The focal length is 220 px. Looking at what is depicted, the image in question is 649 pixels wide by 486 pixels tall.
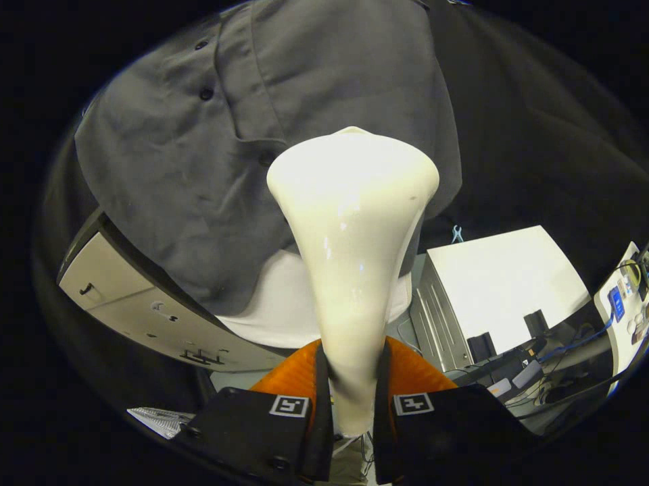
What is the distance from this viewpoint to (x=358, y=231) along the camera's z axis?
113 millimetres

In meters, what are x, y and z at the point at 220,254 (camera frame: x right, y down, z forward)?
(-0.125, 0.015, 0.238)

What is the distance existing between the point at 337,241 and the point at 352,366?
80mm

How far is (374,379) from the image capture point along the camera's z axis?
0.098 m

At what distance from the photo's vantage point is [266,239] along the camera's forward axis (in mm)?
237

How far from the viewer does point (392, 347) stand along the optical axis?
0.108 metres

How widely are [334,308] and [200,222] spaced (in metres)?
0.195

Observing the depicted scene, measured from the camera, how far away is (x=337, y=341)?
0.108m

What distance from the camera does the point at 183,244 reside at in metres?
0.226

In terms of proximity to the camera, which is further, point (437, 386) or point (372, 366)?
point (372, 366)

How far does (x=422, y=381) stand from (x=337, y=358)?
51 millimetres

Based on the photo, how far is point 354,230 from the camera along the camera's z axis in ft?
0.371

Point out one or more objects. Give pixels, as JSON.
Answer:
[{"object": "grey shirt", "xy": [295, 135]}]

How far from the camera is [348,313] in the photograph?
109 millimetres

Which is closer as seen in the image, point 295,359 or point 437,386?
point 437,386

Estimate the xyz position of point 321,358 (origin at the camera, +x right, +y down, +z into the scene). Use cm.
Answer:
(-0.4, 7.3, 10.4)

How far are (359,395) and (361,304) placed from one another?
69 millimetres
